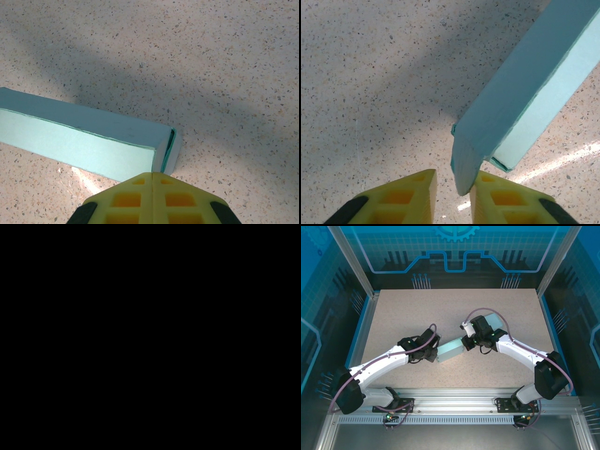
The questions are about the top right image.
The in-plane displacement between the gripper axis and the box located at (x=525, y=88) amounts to 3 cm to the right and 5 cm up.
